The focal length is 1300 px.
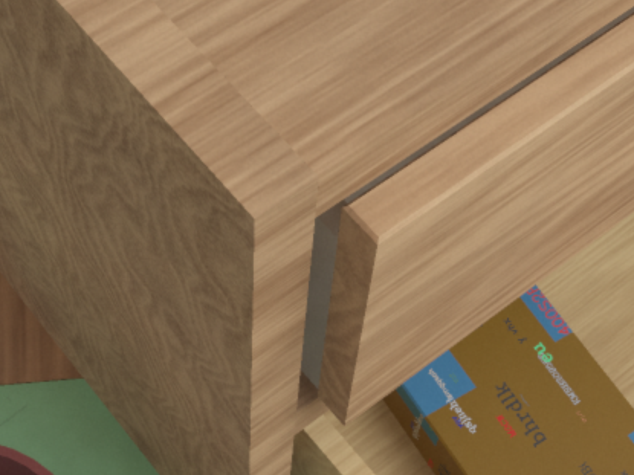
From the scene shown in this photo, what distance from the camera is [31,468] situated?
0.381 m

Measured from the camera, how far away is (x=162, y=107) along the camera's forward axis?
0.268m

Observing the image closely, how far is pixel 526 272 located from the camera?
1.223 ft

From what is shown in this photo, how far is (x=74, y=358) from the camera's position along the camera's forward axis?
511mm

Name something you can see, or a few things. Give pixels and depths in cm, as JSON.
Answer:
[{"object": "box", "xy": [532, 439], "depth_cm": 46.3}]

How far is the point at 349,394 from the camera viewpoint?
1.132ft
